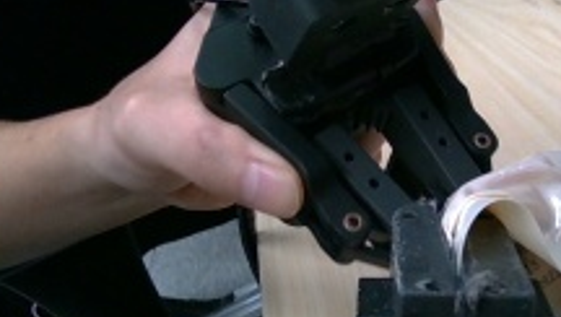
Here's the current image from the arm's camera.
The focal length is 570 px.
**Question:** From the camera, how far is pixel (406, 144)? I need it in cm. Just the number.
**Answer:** 17.5

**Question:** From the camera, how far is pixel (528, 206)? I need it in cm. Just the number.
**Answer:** 8.6

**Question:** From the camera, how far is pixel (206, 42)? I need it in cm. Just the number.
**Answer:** 17.6

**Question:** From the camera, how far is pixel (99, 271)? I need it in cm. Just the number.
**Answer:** 46.5

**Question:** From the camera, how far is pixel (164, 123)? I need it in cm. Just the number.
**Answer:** 18.7

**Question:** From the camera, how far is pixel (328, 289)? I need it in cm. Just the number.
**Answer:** 29.7

